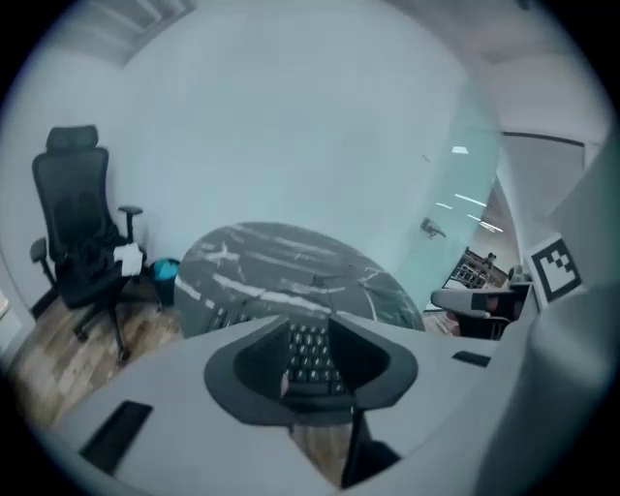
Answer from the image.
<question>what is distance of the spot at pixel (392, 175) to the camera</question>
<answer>0.768 m</answer>
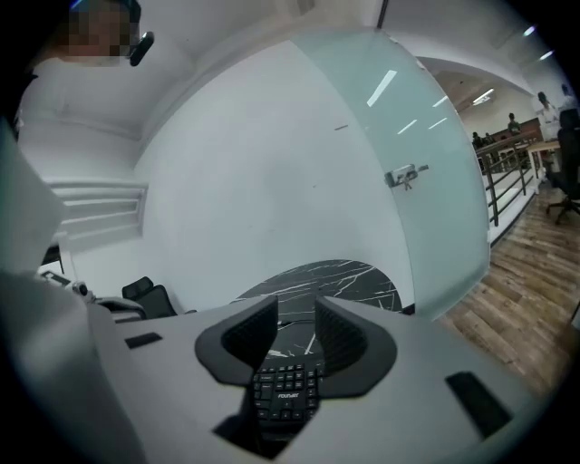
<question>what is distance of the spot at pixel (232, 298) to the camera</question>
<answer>1.019 m</answer>
